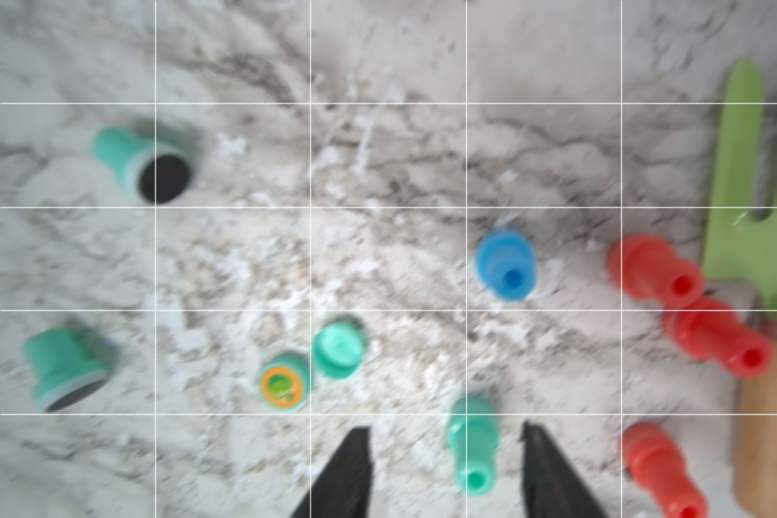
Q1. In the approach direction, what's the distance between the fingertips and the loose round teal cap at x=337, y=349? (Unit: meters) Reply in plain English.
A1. It's 0.076 m.

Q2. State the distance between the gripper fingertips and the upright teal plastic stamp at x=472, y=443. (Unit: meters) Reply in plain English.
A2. Close to 0.071 m.

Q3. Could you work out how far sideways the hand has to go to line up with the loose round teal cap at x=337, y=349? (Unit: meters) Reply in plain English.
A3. I'd say 0.052 m to the left.

